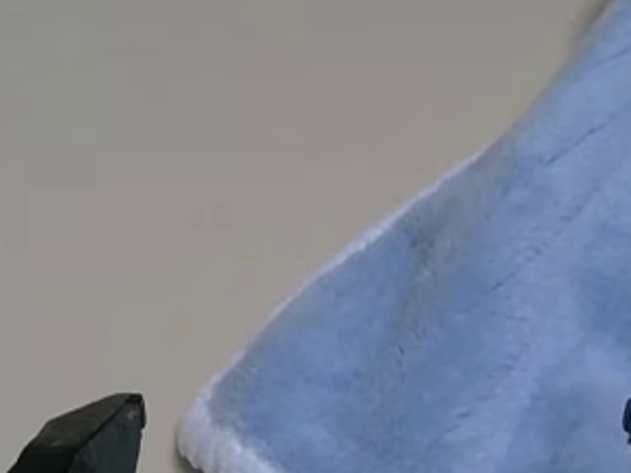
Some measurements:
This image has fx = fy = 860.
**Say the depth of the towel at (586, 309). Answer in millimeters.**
about 163mm

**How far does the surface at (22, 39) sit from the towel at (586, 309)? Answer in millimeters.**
about 181mm

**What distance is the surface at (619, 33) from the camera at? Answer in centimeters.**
about 23cm

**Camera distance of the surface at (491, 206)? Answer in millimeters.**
about 173mm

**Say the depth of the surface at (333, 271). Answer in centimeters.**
about 17cm

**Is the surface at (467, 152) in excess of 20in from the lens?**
no

